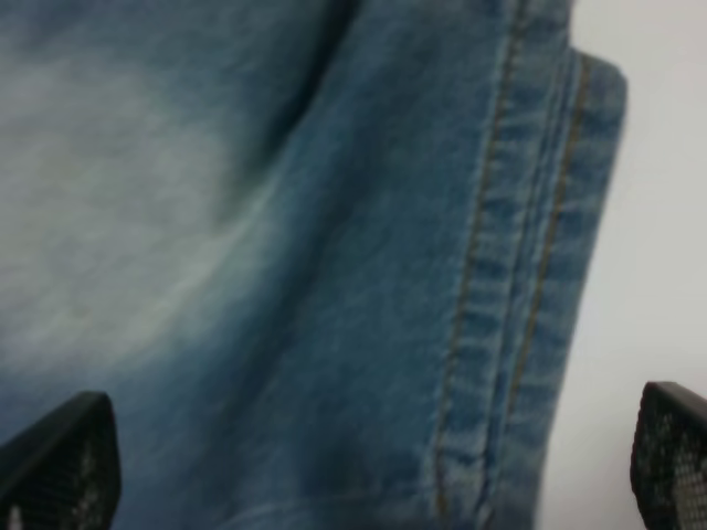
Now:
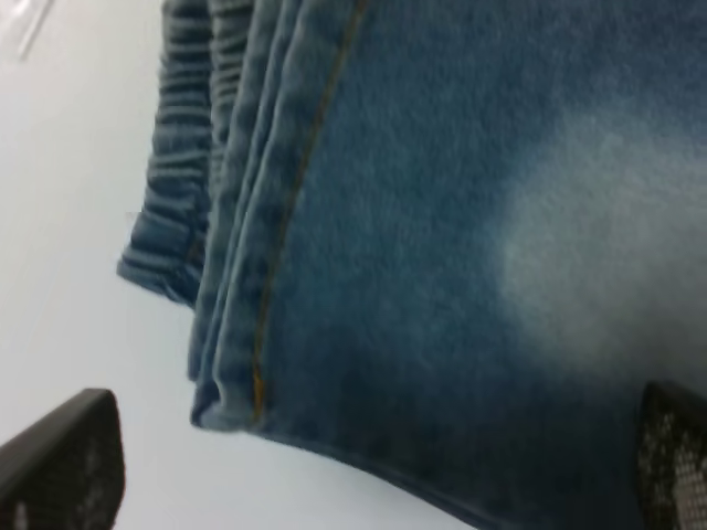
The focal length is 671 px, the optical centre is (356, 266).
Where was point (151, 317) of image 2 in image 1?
out of view
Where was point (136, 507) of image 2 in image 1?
out of view
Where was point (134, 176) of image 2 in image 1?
out of view
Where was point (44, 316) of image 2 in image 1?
out of view
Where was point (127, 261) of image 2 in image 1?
out of view
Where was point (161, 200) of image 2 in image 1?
out of view
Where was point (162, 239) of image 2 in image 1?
out of view
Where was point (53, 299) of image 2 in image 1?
out of view
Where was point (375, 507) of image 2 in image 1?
out of view
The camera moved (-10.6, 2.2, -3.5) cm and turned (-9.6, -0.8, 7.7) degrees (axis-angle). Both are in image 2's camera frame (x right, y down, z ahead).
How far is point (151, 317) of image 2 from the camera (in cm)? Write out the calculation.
Same point in image 1: out of view, so can't triangulate
Depth ~ 24.9 cm
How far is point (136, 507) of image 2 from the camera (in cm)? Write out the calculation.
Same point in image 1: out of view, so can't triangulate
Depth ~ 26.9 cm
